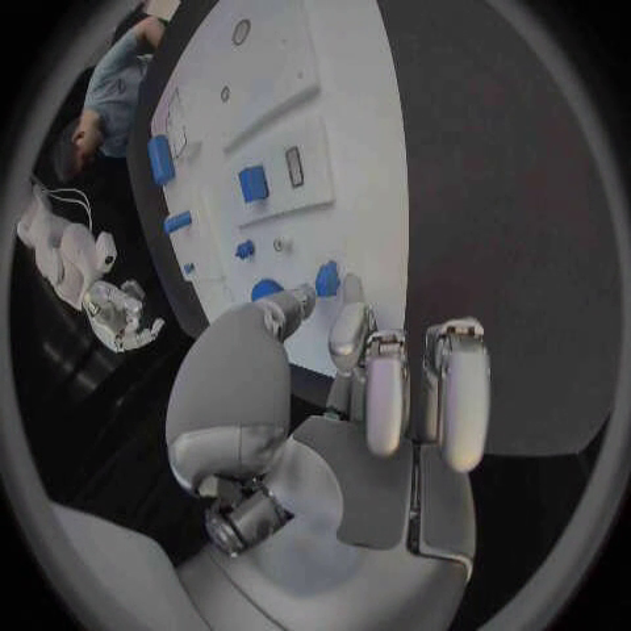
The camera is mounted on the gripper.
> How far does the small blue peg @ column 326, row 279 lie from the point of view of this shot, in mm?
133 millimeters
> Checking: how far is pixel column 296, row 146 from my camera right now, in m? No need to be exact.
0.11 meters
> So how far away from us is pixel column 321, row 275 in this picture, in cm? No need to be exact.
13 centimeters
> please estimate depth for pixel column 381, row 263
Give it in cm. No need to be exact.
13 centimeters
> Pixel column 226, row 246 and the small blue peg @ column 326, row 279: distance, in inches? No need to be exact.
6 inches
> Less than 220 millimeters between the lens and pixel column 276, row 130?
yep
